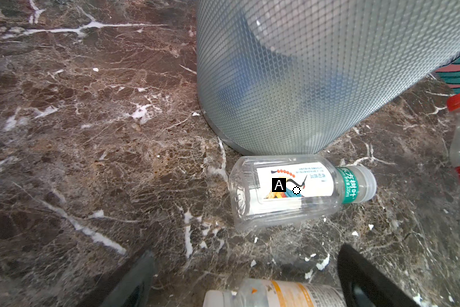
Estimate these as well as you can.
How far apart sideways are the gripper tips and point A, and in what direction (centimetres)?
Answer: right 4.8
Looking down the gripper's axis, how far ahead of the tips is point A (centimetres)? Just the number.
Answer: 7.4
